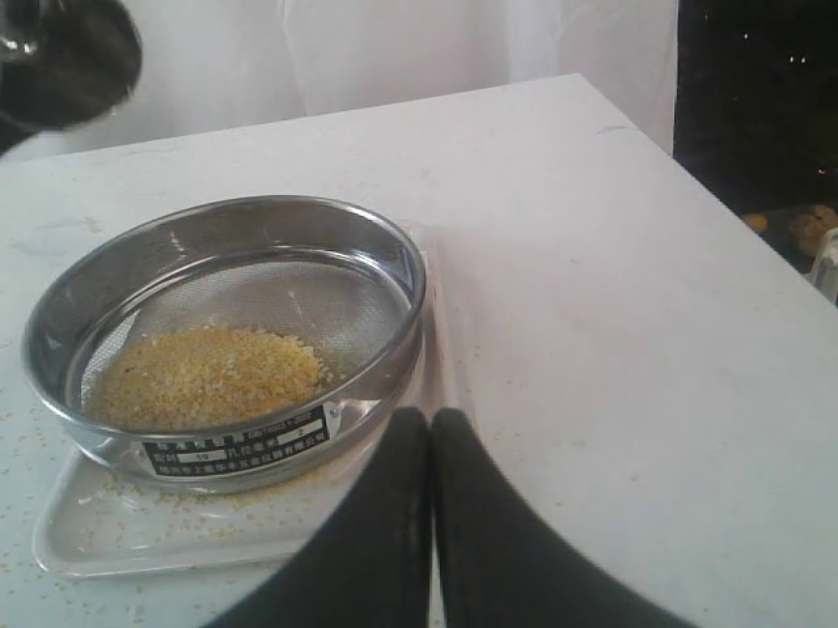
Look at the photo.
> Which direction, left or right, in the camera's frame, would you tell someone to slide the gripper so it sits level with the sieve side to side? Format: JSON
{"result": "left"}
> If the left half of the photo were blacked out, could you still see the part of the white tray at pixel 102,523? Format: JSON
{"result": "no"}
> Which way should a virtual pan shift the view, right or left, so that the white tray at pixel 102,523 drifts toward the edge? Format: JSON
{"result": "right"}
